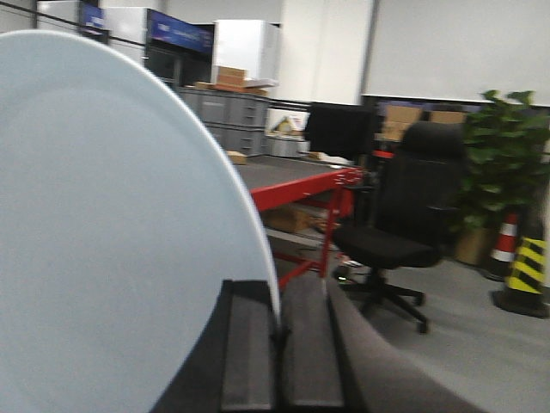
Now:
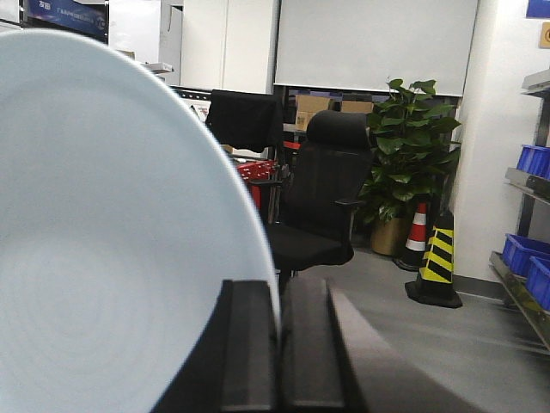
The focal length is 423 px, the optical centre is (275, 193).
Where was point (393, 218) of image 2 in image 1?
[479, 228]
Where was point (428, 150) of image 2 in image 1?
[522, 160]
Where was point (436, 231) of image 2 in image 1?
[527, 241]
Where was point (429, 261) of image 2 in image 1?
[518, 270]
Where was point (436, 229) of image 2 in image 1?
[526, 239]
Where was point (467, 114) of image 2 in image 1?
out of view
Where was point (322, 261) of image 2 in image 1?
[410, 260]
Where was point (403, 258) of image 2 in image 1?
[488, 268]
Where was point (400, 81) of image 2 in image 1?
[496, 92]
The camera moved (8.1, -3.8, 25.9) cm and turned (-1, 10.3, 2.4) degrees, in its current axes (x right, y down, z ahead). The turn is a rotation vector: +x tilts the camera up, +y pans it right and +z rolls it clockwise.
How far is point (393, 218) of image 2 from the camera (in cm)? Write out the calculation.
Match in image 1: (479, 228)
Lens distortion: small
Without the rotation = (479, 228) rotated by (1, -10.3, -2.4) degrees = (393, 212)
Parallax in y = 212 − 218 = -6 px, too small to triangulate
Depth by eye ≈ 319.4 cm
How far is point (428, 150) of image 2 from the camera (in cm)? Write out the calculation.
Match in image 1: (522, 160)
Lens distortion: small
Without the rotation = (522, 160) rotated by (1, -10.3, -2.4) degrees = (428, 148)
Parallax in y = 148 − 150 = -2 px, too small to triangulate
Depth by eye ≈ 301.1 cm
